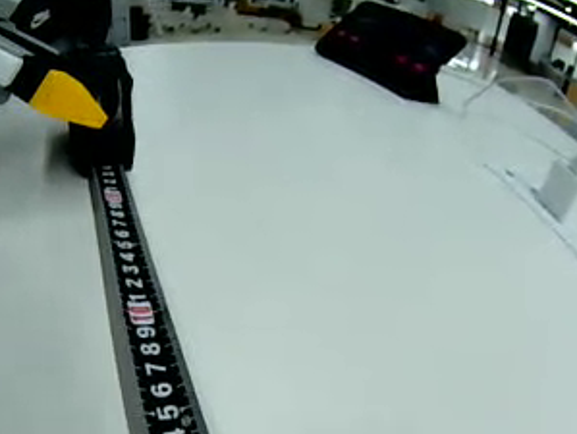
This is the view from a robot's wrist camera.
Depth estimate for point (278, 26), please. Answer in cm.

444.7 cm

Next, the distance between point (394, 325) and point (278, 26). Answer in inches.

190.5 in

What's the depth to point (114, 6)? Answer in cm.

92.5 cm

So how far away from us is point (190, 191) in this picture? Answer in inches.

10.5 in

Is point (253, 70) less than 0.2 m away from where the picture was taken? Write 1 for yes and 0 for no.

0

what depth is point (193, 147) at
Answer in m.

0.320 m

